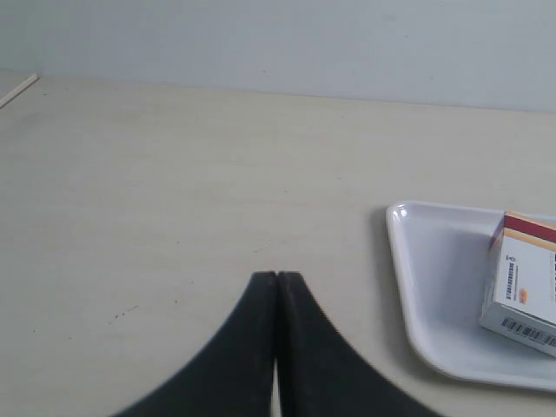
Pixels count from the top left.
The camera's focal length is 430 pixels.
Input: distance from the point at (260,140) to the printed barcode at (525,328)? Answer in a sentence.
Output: The direct distance between the point at (260,140) and the printed barcode at (525,328) works out to 350 millimeters.
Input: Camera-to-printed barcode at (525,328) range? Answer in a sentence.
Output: The distance between the lens and the printed barcode at (525,328) is 303 millimeters.
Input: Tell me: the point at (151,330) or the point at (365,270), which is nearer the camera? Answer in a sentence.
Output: In this photo, of the point at (151,330) and the point at (365,270), the one closer to the camera is the point at (151,330).
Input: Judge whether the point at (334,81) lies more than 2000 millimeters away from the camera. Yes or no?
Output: no
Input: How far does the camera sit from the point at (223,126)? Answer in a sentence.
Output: Looking through the camera, the point at (223,126) is about 569 millimeters away.
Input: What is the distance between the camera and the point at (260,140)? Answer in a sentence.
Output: The point at (260,140) is at a depth of 545 millimeters.
